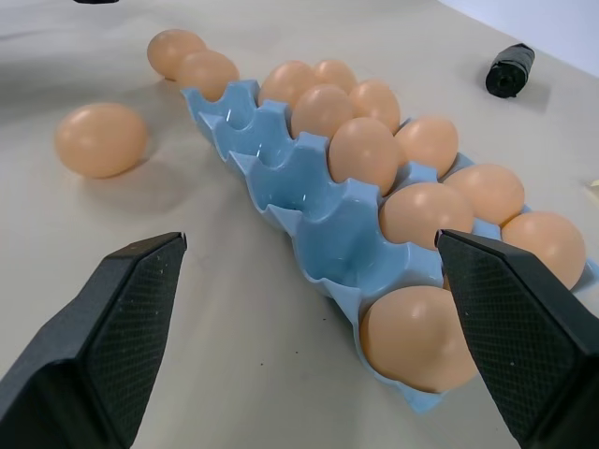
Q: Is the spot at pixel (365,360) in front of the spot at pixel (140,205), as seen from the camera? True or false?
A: true
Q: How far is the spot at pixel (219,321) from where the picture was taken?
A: I'd estimate 0.167 m.
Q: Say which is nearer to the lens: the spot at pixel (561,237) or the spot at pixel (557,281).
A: The spot at pixel (557,281), it seems.
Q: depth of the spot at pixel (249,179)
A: That's 0.192 m.
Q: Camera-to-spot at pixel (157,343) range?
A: The depth is 0.081 m.
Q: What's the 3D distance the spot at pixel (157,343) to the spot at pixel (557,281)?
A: ~0.081 m
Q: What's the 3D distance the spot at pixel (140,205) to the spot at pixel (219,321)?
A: The distance is about 0.091 m.
